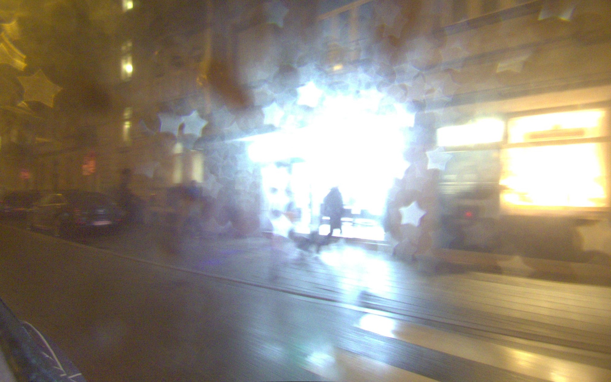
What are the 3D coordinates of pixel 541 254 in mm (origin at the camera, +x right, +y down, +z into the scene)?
(4451, 1163, 5873)

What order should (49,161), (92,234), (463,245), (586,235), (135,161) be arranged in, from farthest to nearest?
1. (49,161)
2. (135,161)
3. (92,234)
4. (463,245)
5. (586,235)

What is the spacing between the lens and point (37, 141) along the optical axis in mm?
25014

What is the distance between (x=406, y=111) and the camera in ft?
21.4

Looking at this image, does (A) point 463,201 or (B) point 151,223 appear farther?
(B) point 151,223

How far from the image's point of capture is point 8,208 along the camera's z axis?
1682 cm

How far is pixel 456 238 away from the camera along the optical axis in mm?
6785

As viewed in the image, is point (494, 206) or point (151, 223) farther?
point (151, 223)

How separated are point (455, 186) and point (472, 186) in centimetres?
33

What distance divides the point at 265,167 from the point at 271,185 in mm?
665

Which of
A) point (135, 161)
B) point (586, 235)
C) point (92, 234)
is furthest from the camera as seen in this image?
point (135, 161)

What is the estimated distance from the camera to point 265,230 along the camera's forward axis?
407 inches

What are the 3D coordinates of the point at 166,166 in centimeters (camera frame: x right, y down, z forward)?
(-593, -103, 1400)

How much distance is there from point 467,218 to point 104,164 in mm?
18221

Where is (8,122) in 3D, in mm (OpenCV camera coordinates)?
(-27044, -6091, 29339)

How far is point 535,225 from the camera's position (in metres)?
5.97

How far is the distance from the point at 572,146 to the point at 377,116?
11.4 feet

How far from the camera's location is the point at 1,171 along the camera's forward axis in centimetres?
3207

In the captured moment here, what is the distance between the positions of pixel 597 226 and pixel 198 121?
38.6ft

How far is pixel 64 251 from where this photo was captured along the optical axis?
26.9ft

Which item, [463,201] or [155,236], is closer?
[463,201]

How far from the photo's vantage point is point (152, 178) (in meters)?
14.9

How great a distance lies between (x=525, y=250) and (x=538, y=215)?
69 cm
